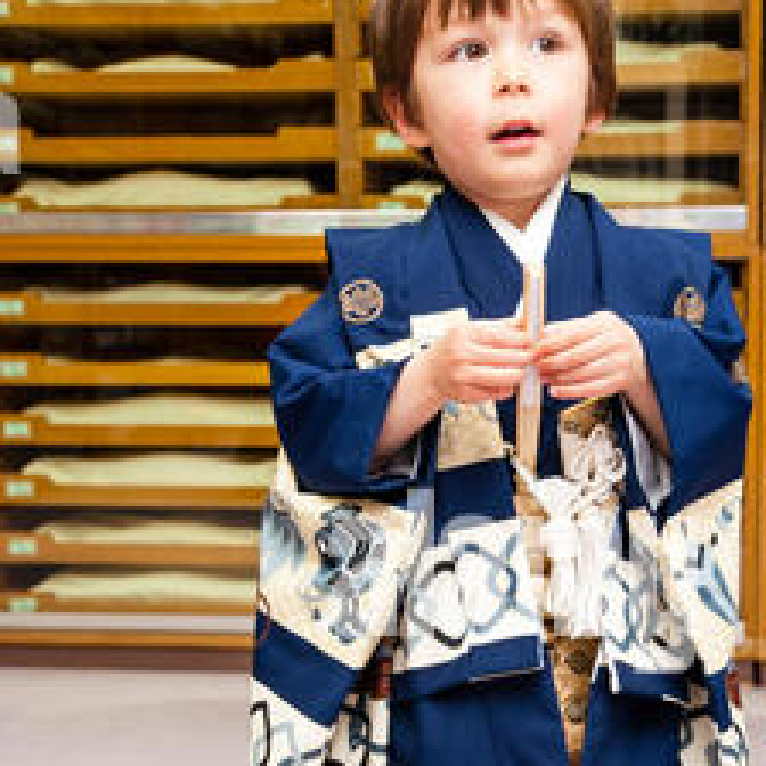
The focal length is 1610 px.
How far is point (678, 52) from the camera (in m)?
3.359
